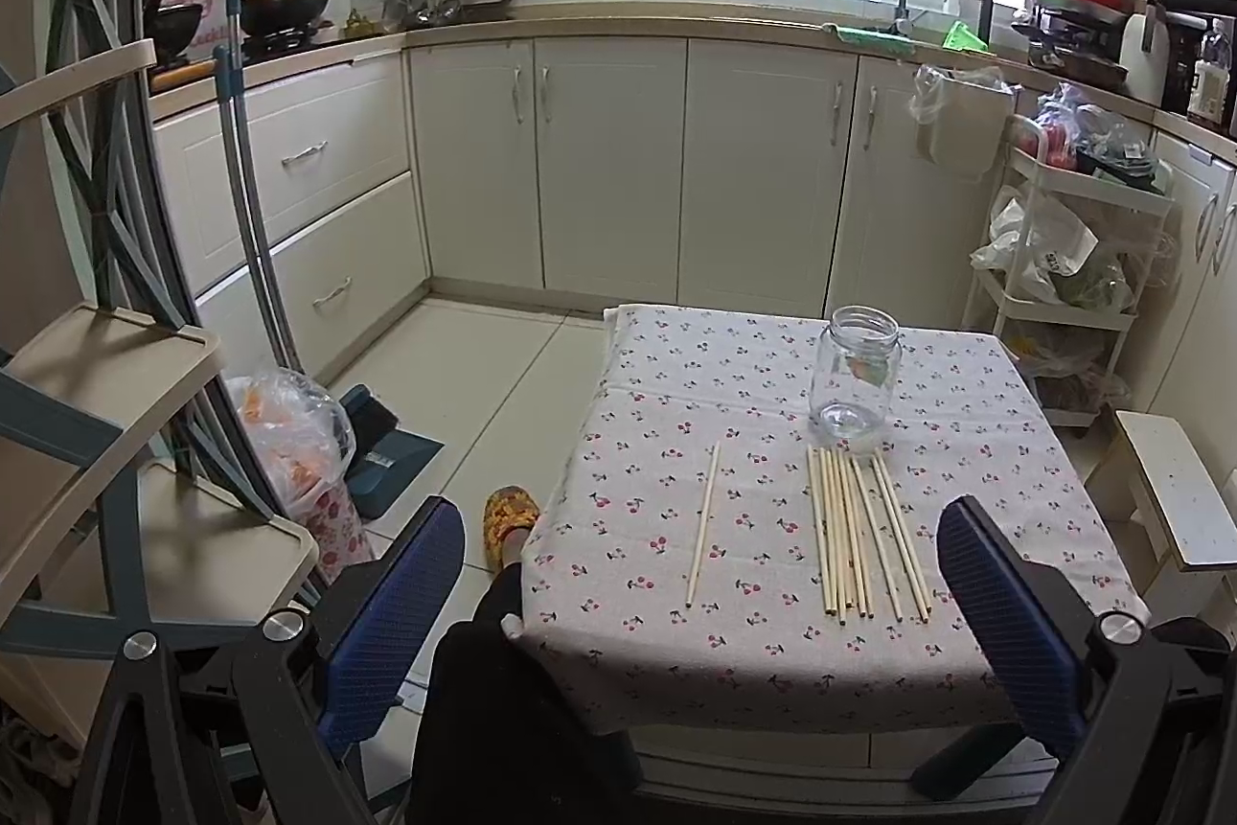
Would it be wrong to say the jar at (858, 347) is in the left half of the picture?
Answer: yes
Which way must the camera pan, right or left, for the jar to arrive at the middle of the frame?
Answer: right
